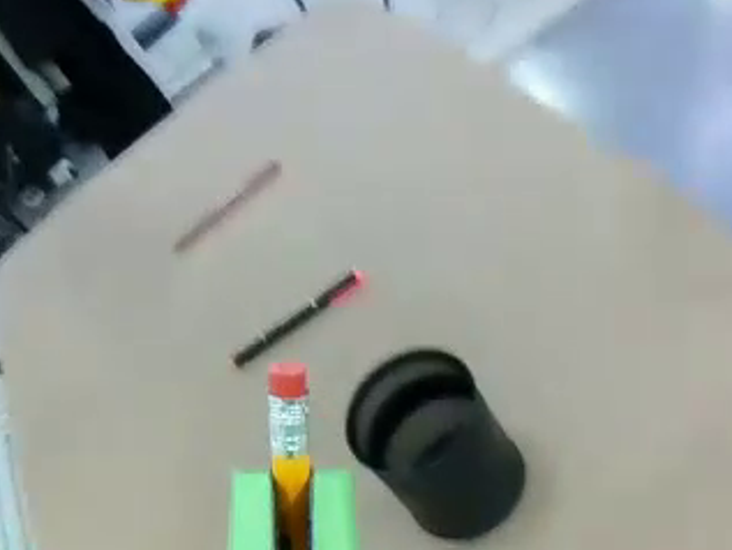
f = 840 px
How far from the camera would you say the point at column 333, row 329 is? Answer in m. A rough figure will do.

0.69 metres

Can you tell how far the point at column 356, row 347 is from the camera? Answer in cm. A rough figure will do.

66 centimetres

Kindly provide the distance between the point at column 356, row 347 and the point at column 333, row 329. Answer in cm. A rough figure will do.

3 centimetres

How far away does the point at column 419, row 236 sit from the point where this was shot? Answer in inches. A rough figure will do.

28 inches

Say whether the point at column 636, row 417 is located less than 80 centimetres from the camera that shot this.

Yes

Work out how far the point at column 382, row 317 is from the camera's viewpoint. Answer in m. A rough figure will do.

0.67 metres

